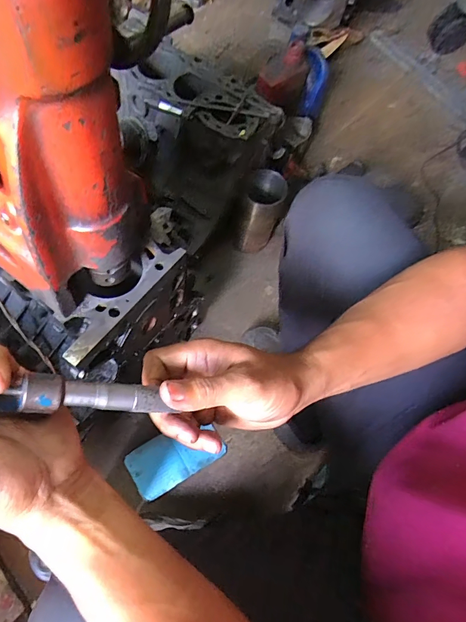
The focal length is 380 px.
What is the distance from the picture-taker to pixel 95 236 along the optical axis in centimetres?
39.7

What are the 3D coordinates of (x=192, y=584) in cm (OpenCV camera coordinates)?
(-3.1, 18.8, 23.3)

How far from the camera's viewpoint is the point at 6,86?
0.864 ft

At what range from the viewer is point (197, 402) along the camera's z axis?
23.4 cm

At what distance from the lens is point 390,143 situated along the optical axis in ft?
3.98

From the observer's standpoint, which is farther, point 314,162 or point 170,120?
point 314,162

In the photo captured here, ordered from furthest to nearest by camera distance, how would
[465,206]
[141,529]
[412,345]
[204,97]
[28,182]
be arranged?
[465,206] → [204,97] → [412,345] → [28,182] → [141,529]

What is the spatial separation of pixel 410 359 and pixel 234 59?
1226 millimetres

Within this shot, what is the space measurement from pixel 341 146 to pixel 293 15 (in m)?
0.47

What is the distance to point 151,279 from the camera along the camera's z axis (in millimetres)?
526

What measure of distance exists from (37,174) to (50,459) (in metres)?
0.25

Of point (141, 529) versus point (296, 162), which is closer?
point (141, 529)

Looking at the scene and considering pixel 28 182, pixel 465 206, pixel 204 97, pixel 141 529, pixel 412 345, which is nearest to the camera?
pixel 141 529

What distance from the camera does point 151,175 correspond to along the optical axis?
0.89 metres

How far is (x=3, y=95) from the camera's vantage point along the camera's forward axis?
0.884 ft

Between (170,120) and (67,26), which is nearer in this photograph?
(67,26)

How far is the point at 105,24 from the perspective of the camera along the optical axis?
275 millimetres

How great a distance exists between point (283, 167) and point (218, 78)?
0.27m

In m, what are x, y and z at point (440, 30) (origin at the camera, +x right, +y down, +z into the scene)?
(0.585, -0.828, 1.450)

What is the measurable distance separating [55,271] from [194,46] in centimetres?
111.9

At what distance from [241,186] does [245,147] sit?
3.20 inches

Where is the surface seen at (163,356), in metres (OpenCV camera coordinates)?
(-0.056, 0.036, 0.268)

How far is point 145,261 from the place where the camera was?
53.7 cm
